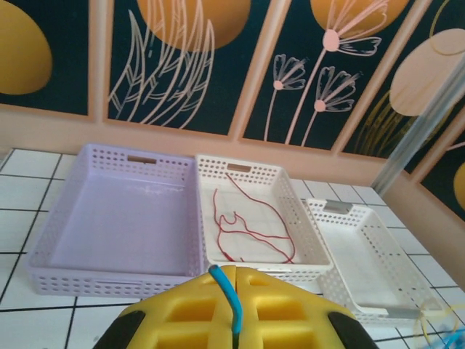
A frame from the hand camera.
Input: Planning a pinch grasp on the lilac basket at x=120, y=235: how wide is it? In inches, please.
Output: 10.0
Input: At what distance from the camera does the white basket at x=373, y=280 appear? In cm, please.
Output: 66.5
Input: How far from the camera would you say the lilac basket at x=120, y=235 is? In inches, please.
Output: 22.1
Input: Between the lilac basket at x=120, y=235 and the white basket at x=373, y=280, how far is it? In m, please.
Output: 0.574
